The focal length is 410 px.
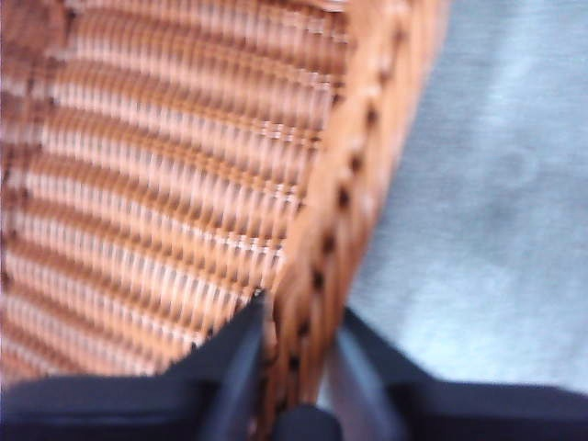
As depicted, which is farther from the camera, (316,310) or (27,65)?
(27,65)

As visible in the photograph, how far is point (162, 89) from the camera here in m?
0.17

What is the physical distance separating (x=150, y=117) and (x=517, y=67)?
0.466ft

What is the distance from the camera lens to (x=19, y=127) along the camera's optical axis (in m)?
0.20

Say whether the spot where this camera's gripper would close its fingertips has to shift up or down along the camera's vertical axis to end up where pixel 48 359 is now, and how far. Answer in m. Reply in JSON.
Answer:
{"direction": "down", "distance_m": 0.039}

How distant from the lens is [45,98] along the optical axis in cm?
19.7

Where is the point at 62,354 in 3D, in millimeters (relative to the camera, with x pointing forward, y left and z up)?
(199, 115, -65)

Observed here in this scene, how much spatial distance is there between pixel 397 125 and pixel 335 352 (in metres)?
0.06

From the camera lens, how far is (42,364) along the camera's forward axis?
0.666 ft

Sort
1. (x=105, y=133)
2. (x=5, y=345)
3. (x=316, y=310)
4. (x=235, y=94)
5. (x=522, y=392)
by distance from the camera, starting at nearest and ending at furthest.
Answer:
1. (x=522, y=392)
2. (x=316, y=310)
3. (x=235, y=94)
4. (x=105, y=133)
5. (x=5, y=345)

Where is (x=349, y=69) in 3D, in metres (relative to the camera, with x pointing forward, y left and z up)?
(0.149, -0.017, 0.054)

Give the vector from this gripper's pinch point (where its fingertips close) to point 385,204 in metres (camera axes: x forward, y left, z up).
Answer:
(0.030, -0.030, 0.035)

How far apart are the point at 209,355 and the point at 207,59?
0.12 m

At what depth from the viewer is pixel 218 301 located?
17.0 cm

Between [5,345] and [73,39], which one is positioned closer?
[73,39]

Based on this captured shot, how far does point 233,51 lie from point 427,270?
0.11 m

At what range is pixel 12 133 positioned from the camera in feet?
0.65

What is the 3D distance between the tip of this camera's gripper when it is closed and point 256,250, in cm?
4.8

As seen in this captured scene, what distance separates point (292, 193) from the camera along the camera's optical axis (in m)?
0.16

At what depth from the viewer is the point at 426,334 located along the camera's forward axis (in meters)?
0.15

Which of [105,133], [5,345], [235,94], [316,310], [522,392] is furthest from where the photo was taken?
[5,345]

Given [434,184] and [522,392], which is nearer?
[522,392]

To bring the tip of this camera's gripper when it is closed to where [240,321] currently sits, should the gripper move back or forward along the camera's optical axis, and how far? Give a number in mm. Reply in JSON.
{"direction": "back", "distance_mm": 18}

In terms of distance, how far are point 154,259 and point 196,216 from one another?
0.093 ft

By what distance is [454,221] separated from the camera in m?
0.15

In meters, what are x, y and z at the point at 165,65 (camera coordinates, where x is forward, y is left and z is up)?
(0.174, 0.057, 0.064)
